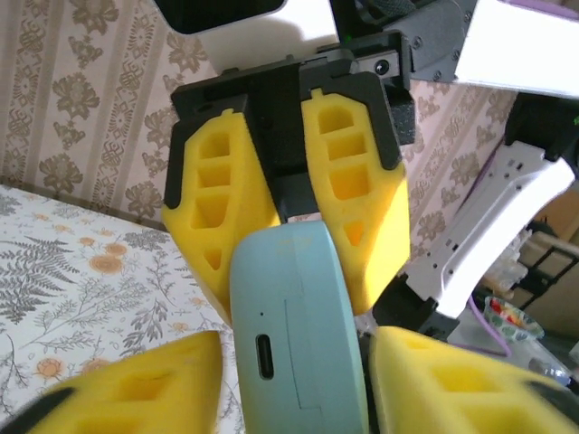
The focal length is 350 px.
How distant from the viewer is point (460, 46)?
8.52 inches

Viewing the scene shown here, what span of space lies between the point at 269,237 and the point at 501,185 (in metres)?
0.363

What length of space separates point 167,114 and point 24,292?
338 millimetres

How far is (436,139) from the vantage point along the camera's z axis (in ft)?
2.217

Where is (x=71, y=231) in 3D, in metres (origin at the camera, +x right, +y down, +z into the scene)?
(-0.318, 0.019, 0.502)

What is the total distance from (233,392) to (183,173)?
0.323 m

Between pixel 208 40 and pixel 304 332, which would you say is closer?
pixel 304 332

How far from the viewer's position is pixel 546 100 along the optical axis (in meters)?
0.355

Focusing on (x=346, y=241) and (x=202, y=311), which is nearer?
(x=346, y=241)

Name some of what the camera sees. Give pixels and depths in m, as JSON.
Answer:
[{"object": "charging case", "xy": [294, 334], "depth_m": 0.071}]

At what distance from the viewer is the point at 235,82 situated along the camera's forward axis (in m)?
0.131

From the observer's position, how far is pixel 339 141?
103 mm

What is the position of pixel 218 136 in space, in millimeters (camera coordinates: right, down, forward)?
(-24, -27, 116)

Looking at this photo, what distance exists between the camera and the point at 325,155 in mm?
101

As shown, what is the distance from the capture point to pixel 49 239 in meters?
0.467

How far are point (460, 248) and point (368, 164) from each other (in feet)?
1.077

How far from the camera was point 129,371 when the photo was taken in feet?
0.228

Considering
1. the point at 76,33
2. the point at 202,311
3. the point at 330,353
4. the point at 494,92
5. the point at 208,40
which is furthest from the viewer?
the point at 494,92
